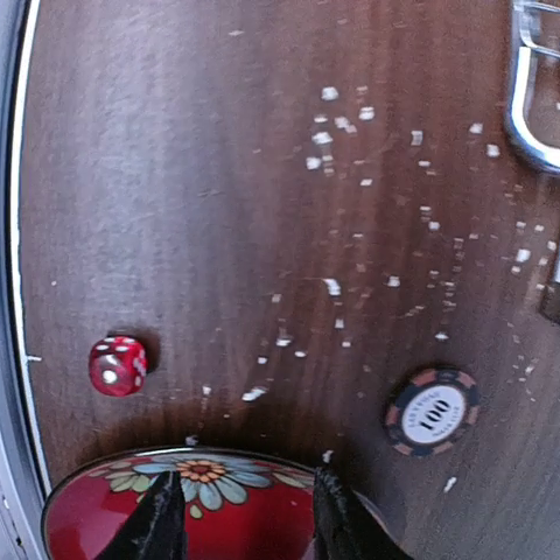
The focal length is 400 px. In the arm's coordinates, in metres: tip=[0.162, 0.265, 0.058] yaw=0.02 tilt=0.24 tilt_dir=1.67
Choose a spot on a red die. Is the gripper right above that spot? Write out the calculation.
Red die: pixel (118, 364)
Going straight down, the gripper lands at: (250, 407)
Gap right in the image: about -0.042 m
Gap up in the image: about 0.023 m
Image right, in the arm's axes = (cos(yaw), sin(yaw)) = (cos(0.02), sin(0.02)) = (1.000, 0.020)
Image up, in the arm's axes = (-sin(yaw), cos(yaw)) = (-0.020, 1.000)
Move = gap right * image right + gap up * image up = -0.042 * (1.000, 0.020) + 0.023 * (-0.020, 1.000) = (-0.042, 0.022) m
New position = tip + move = (0.162, 0.265) + (-0.042, 0.022) = (0.120, 0.287) m
Distance to move = sqrt((-0.042)^2 + 0.022^2) = 0.047 m
Lined up (within 0.02 m)? 0.047 >= 0.02, so no
